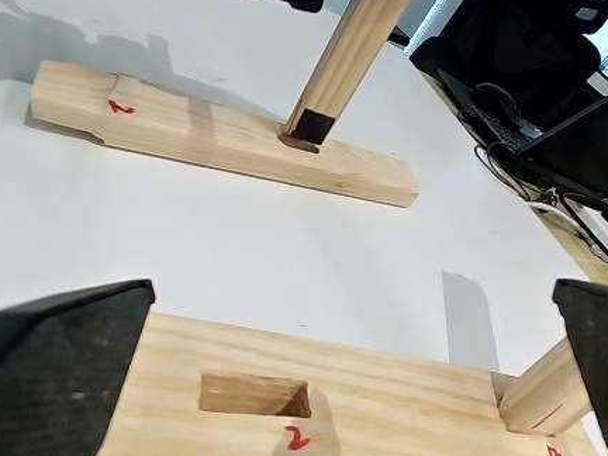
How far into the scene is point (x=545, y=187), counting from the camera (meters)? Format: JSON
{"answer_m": 0.608}
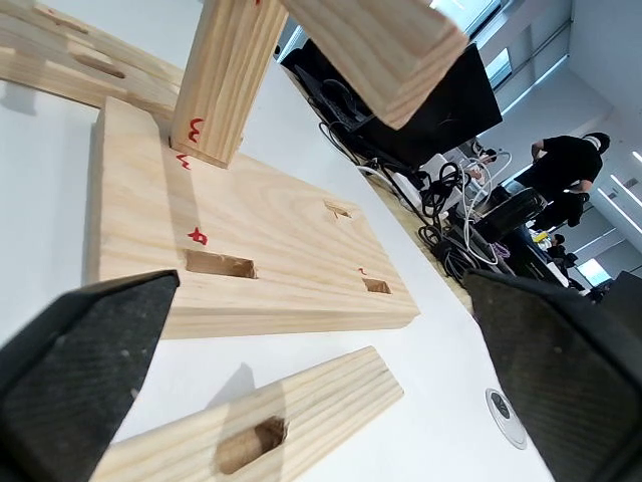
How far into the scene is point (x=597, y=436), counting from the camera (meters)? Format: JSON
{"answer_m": 0.050}
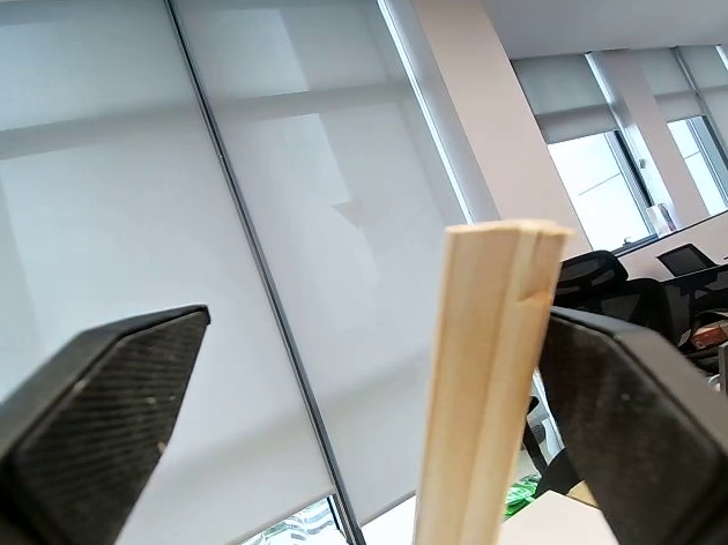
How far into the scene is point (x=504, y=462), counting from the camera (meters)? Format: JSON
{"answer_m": 0.078}
